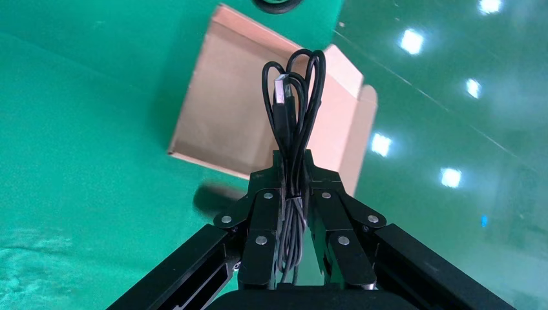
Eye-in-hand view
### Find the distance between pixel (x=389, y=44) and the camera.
65.6 cm

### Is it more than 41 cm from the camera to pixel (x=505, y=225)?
yes

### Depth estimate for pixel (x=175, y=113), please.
44.1 cm

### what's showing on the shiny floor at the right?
bright white light reflections

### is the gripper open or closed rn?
closed on something

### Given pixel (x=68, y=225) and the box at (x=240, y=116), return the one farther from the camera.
the box at (x=240, y=116)

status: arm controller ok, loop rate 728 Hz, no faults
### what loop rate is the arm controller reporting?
The arm controller is reporting a loop rate of 728 Hz.

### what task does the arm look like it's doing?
putting a cable in a box

